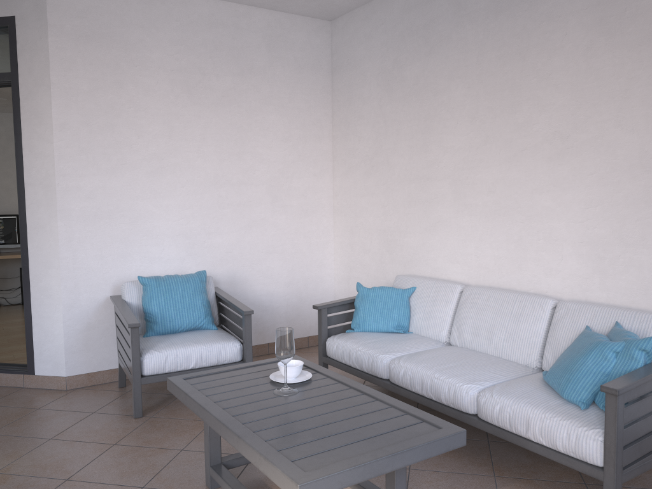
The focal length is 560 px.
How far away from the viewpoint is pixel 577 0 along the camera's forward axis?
3052mm

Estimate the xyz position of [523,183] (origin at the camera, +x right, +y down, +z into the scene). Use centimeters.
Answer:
(119, -37, 341)

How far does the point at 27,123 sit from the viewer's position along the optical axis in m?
3.89

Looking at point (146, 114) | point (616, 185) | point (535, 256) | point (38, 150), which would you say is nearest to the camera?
point (616, 185)

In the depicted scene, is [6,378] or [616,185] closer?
[616,185]

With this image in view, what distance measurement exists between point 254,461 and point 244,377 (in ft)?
2.67

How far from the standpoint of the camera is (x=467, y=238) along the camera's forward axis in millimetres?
3802

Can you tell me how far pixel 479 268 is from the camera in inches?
147

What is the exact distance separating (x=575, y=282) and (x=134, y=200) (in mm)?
3042

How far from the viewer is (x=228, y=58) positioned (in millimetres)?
4511

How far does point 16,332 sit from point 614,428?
6.13 m

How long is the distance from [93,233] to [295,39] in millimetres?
2332

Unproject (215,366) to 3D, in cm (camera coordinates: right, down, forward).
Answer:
(-72, 80, 369)

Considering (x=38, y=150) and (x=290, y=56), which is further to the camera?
(x=290, y=56)

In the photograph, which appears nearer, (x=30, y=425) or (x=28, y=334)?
(x=30, y=425)

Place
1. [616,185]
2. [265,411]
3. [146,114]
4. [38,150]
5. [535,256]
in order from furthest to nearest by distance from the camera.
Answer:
[146,114] → [38,150] → [535,256] → [616,185] → [265,411]

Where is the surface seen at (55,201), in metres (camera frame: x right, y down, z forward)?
(-1.86, -0.30, 3.89)

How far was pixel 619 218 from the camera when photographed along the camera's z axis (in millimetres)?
2923

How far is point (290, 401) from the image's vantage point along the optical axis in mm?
2393

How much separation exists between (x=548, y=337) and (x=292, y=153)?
2.70 meters

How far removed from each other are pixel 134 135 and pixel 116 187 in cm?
40

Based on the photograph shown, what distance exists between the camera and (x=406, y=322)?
383 cm

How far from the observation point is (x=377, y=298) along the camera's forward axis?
3.89m
